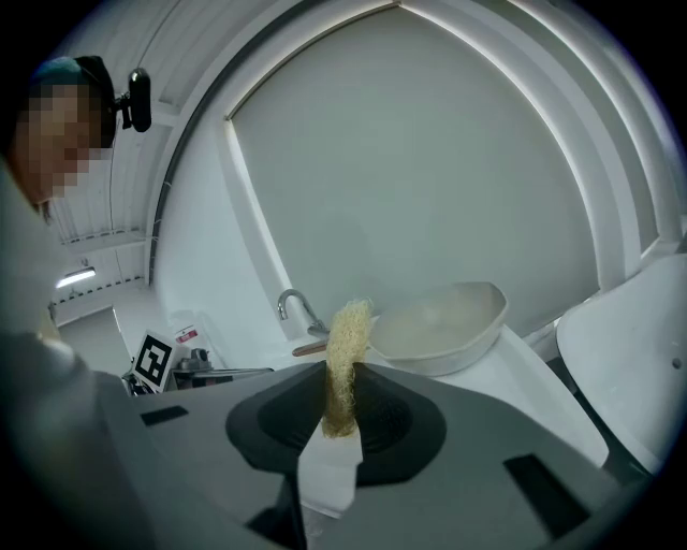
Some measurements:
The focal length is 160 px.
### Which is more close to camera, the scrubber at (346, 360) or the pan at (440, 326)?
The scrubber

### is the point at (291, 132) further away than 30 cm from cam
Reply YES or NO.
YES

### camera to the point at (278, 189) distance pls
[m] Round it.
0.76 m

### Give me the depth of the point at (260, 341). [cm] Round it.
81 cm

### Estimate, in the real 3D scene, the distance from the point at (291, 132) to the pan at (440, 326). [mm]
1070 mm

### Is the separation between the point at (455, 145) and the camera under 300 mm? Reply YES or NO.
NO

